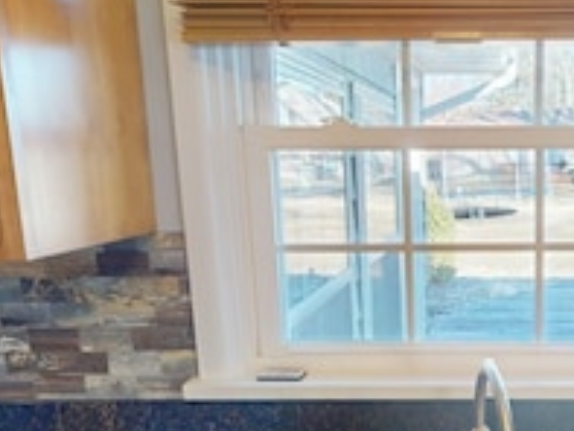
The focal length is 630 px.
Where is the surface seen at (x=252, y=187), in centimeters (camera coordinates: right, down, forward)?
(-3, -5, 125)

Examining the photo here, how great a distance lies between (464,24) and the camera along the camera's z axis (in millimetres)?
970

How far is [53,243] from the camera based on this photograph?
40.7 inches

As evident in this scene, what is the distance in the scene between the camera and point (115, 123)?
116cm

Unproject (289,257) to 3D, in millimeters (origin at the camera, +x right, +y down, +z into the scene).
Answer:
(31, 85, 1277)

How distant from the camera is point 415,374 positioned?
3.83 ft

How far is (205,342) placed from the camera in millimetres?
1246

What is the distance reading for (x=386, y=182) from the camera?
120 cm

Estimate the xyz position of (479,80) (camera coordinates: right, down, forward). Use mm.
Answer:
(359, -247, 1110)

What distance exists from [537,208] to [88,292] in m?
0.82

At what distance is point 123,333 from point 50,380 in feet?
0.53

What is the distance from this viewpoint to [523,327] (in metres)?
1.14

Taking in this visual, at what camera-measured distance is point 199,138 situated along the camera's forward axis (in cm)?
121

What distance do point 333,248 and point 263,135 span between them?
9.6 inches

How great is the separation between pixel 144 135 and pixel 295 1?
0.36 m

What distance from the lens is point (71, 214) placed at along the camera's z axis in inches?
41.8
